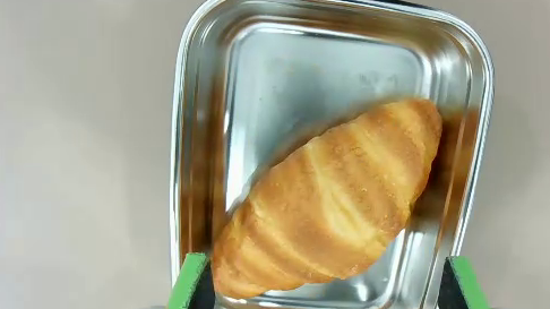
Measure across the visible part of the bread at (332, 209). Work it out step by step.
Actual size ≈ 6.4 cm
Opposite edges: (293, 151), (370, 264)
Size in the image = sqrt((370 - 293)^2 + (264 - 151)^2) = 137 px
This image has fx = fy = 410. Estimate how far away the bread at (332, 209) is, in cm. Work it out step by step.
Distance = focal length * actual size / size in the image = 410 * 6.4 / 137 = 19.2 cm
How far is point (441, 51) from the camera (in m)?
0.185
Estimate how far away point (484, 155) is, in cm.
22.5
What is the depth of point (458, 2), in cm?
20.2
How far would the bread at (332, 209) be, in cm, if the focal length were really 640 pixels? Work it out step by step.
Distance = focal length * actual size / size in the image = 640 * 6.4 / 137 = 29.9 cm
